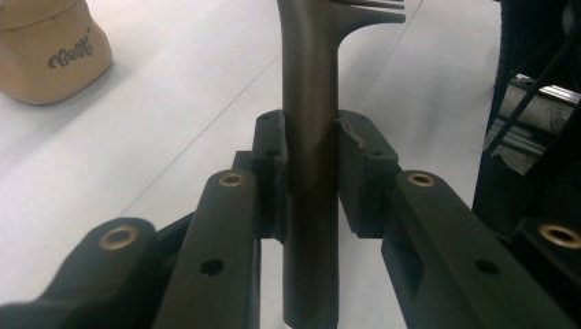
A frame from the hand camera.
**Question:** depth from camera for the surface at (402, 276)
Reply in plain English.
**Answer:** The surface at (402, 276) appears at a camera distance of 73 mm.

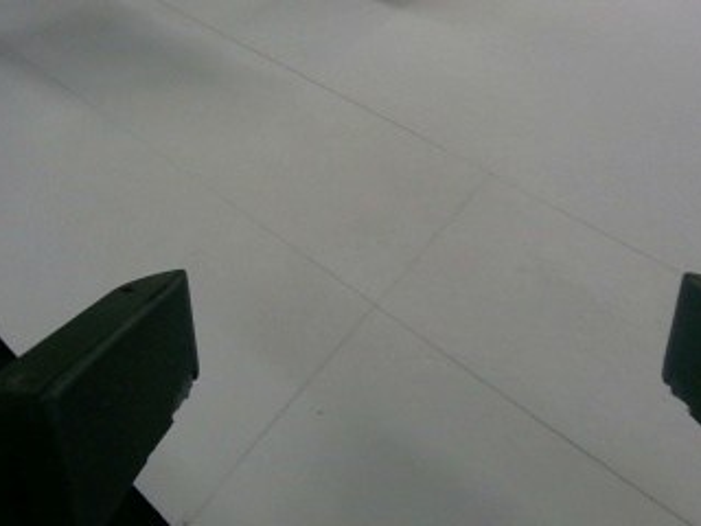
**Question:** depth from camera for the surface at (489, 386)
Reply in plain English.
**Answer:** The surface at (489, 386) appears at a camera distance of 181 mm.

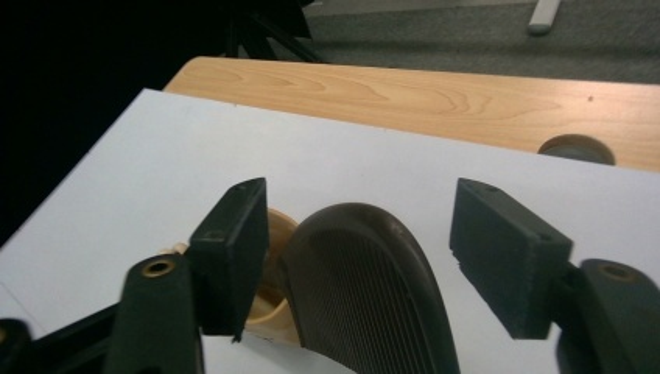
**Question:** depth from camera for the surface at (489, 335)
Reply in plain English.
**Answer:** The surface at (489, 335) appears at a camera distance of 198 mm.

